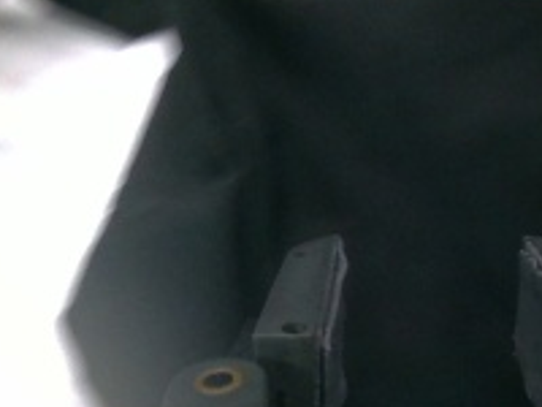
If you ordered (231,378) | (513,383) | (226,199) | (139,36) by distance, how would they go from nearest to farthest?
1. (231,378)
2. (513,383)
3. (226,199)
4. (139,36)

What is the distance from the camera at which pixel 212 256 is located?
0.139 m

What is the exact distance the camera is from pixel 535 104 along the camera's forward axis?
15.4 cm

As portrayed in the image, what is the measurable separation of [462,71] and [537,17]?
1.24 inches

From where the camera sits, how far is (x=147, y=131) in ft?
0.568

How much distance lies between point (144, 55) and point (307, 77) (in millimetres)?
56

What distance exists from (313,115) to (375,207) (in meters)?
0.035

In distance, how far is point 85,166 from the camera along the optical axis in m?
0.177

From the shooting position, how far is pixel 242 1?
0.607ft

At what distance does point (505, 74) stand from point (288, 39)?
0.063 metres

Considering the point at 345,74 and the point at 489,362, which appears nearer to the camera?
the point at 489,362

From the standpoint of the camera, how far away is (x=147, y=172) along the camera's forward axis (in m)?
0.164

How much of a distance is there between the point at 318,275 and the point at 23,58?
0.524 feet

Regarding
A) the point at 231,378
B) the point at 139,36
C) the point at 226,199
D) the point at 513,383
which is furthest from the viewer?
the point at 139,36

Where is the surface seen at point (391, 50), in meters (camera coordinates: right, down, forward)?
(0.034, -0.043, 0.167)

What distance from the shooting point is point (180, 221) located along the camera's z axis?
0.467ft

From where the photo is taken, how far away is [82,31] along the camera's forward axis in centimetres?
21.2

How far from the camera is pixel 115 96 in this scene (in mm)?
190

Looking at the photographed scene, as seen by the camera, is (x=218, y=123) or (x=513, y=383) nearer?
(x=513, y=383)

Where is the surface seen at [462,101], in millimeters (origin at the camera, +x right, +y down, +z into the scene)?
(52, -28, 157)

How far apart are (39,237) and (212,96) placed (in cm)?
5.9

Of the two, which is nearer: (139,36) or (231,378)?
(231,378)

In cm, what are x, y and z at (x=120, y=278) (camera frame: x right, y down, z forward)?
(-3.2, 1.7, 13.7)
